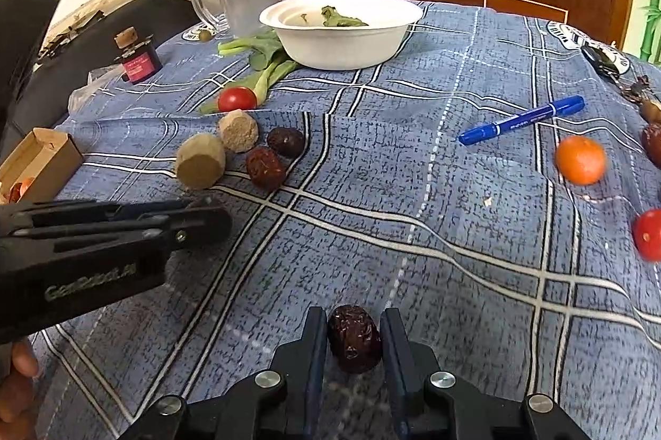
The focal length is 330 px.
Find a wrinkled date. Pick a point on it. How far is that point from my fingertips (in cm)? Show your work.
Where the fingertips would meet: pixel (351, 321), depth ≈ 12.9 cm
Wrinkled date: pixel (354, 337), depth ≈ 10.9 cm
Ahead = object depth − fingertip depth = 10.9 − 12.9 = -2.0 cm
Right of the fingertips ≈ 0.1 cm
Down from the fingertips ≈ 0.0 cm
Total distance = √(ahead² + right² + down²) = √((-2.0)² + 0.1² + 0.0²) = 2.0 cm
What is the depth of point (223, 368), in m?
0.129
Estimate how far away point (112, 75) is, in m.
0.681
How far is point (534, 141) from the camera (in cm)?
19.0
